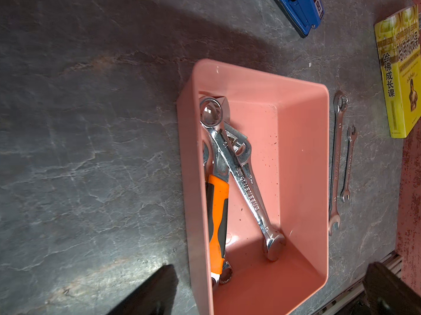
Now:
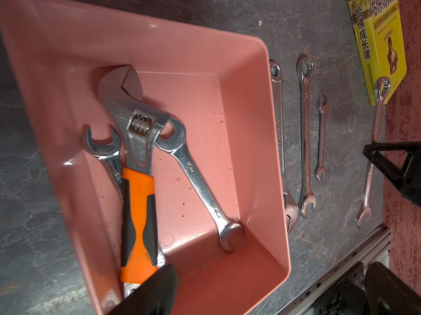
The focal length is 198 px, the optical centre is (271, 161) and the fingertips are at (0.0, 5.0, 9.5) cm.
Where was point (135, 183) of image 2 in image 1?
[218, 188]
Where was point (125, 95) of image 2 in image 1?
[219, 119]
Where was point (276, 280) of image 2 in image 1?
[312, 289]
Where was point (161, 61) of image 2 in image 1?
[242, 94]
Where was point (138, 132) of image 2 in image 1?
[223, 148]
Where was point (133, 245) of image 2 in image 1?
[211, 237]
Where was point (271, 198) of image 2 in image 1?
[316, 213]
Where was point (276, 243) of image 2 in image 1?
[315, 253]
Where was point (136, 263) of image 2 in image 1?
[211, 253]
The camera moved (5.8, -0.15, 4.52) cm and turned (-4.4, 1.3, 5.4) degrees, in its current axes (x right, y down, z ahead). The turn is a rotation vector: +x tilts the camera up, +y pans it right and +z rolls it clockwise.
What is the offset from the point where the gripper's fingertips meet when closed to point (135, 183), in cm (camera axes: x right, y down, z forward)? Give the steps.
In image 1: (218, 188)
Lens distortion: small
Corrected for the turn = (218, 188) rotated by (4.4, -1.3, -5.4) degrees = (216, 178)
Shift in x = 216 - 135 = 81 px
Pixels from centre = 216 - 271 = -55 px
Depth = (focal length * move right - pixels from centre * move ahead) / shift = (198 * 5.8 - (-55) * 4.52) / 81 = (1148.4 - (-248.6)) / 81 = 1397 / 81 = 17.2 cm
Right of the camera = (x - centre x) * depth / focal length = (135 - 271) * 17.2 / 198 = -11.8 cm
Down from the camera = (y - centre y) * depth / focal length = (183 - 161) * 17.2 / 198 = 1.9 cm
From the fingertips = (right, down, depth) - fingertips = (-11.8, 1.9, 17.2) - (0.0, 5.0, 9.5) = (-11.8, -3.1, 7.7) cm
Would closing now pinch that exact spot? no
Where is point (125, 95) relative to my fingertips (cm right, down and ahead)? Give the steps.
In image 1: (219, 119)
Lens distortion: small
Corrected for the turn = (219, 119) rotated by (4.4, -1.3, -5.4) degrees = (209, 108)
Shift in x = 209 - 125 = 84 px
Pixels from centre = 209 - 271 = -62 px
Depth = (focal length * move right - pixels from centre * move ahead) / shift = (198 * 5.8 - (-62) * 4.52) / 84 = (1148.4 - (-280.24)) / 84 = 1428.64 / 84 = 17.0 cm
Right of the camera: about -12.6 cm
Down from the camera: about -5.3 cm
From the fingertips = (right, down, depth) - fingertips = (-12.6, -5.3, 17.0) - (0.0, 5.0, 9.5) = (-12.6, -10.3, 7.5) cm
Would closing now pinch that exact spot? no
